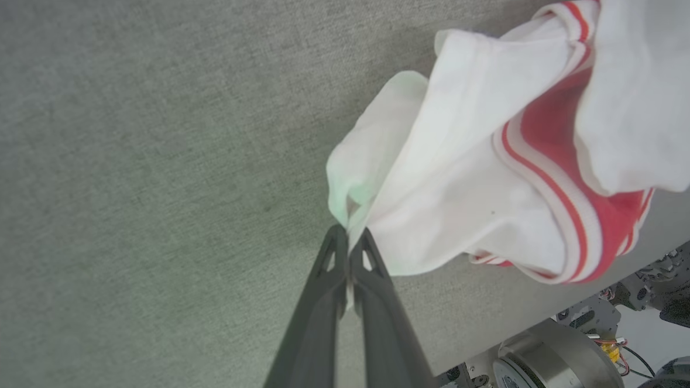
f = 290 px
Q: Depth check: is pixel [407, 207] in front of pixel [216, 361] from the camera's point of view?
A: Yes.
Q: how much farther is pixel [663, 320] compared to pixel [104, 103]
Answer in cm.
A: 59.2 centimeters.
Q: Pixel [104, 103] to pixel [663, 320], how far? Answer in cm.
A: 117.4 centimeters.
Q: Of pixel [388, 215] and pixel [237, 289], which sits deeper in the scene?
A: Pixel [237, 289].
